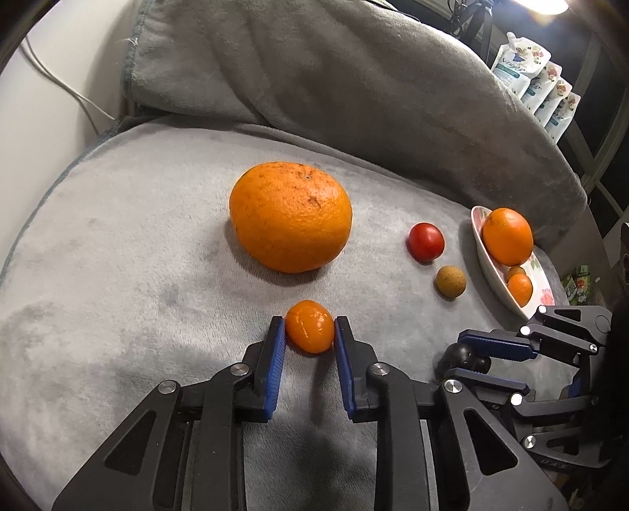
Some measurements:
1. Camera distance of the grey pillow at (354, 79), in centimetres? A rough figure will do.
The depth is 19 centimetres.
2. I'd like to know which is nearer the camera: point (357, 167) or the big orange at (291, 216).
It looks like the big orange at (291, 216) is nearer.
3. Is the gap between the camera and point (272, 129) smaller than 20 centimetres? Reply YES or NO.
NO
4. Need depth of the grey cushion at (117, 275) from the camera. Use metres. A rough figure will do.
The depth is 0.11 metres.
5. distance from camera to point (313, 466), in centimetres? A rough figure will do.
About 8 centimetres from the camera.
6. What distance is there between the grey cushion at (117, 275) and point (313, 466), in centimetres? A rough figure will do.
About 14 centimetres apart.
